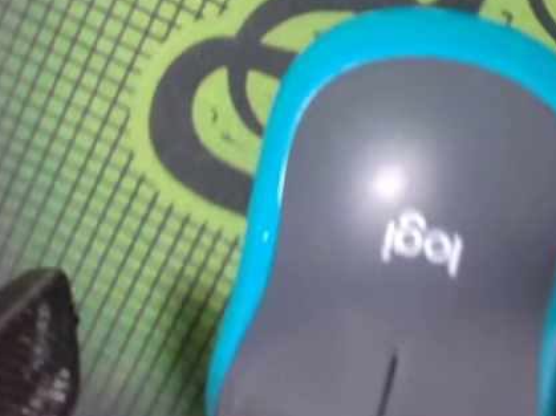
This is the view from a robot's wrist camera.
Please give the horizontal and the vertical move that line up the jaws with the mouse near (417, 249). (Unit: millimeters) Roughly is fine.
Right: 6 mm, up: 11 mm

